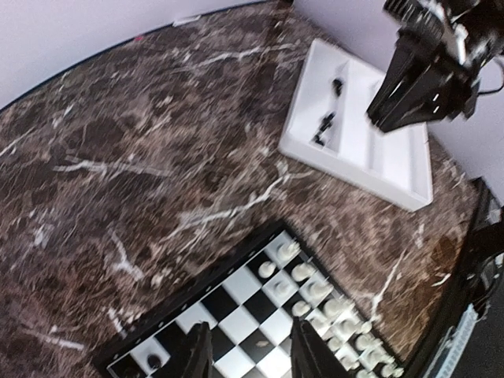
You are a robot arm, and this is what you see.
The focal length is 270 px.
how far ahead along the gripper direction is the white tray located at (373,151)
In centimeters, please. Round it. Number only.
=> 35
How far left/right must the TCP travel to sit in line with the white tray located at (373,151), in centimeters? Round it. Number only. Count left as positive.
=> -21
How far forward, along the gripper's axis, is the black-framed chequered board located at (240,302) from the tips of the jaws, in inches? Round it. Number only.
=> 6
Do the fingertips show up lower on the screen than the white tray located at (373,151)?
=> yes
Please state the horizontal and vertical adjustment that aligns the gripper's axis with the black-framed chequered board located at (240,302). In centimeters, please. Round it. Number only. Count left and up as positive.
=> (1, -14)
